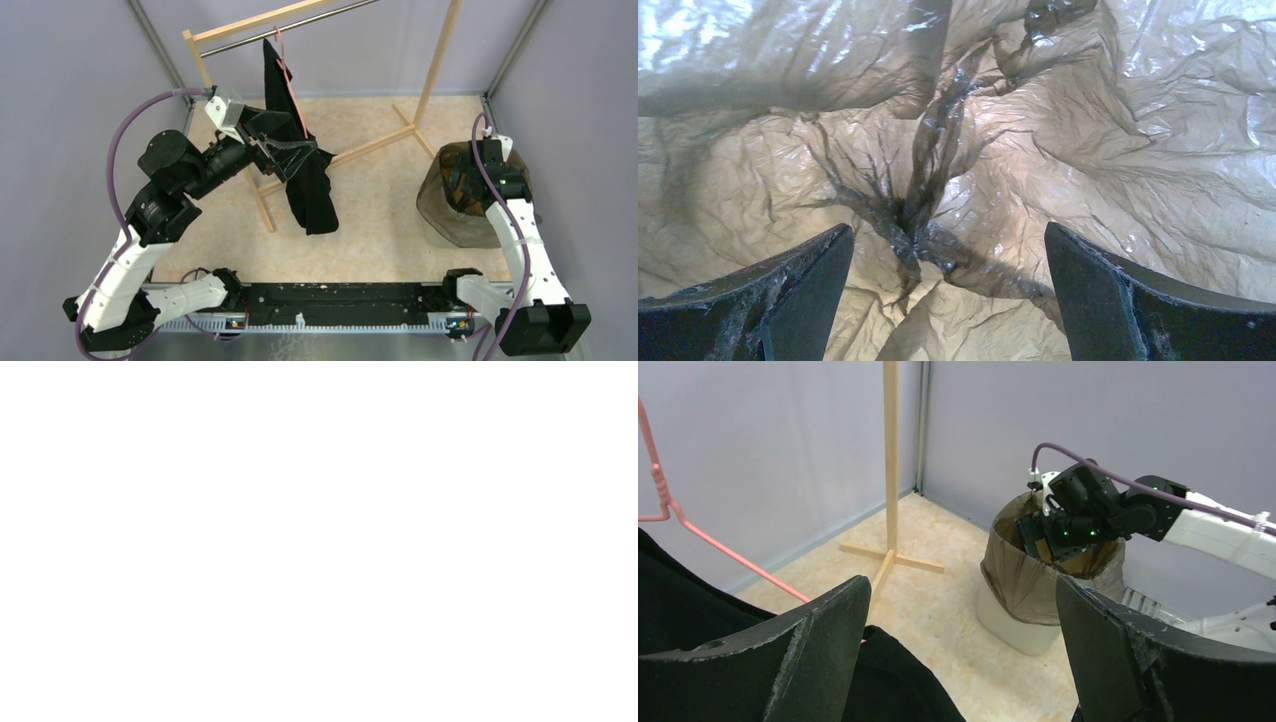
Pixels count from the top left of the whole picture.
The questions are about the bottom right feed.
required lateral move for the cloth at [683, 609]: Left.
distance camera to the cloth at [683, 609]: 26.4 cm.
